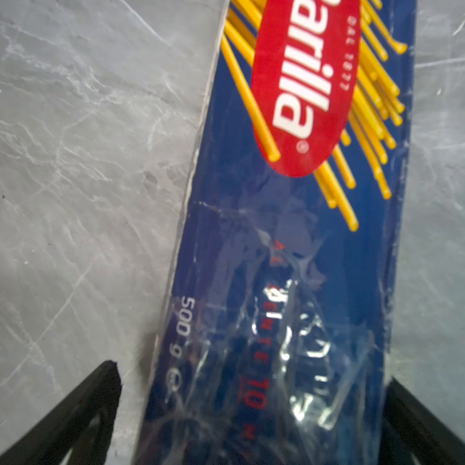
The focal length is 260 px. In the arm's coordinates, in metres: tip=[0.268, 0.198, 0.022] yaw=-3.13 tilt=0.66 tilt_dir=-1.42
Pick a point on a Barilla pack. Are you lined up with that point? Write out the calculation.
Barilla pack: at (270, 378)
Spot straight below the gripper: (239, 374)
Offset right in the picture ~ 0.011 m
Offset up in the picture ~ 0.008 m
Picture right, in the arm's axes = (cos(yaw), sin(yaw)) = (cos(-3.13), sin(-3.13)) = (-1.000, -0.012)
Picture up, in the arm's axes = (-sin(yaw), cos(yaw)) = (0.012, -1.000)
Move = offset right * picture right + offset up * picture up = 0.011 * (-1.000, -0.012) + 0.008 * (0.012, -1.000) = (-0.011, -0.008) m
Goal = tip + move = (0.268, 0.198) + (-0.011, -0.008) = (0.257, 0.190) m
Length of the move = sqrt((-0.011)**2 + (-0.008)**2) = 0.014 m
Lined up (within 0.02 m)? 0.014 < 0.02, so yes
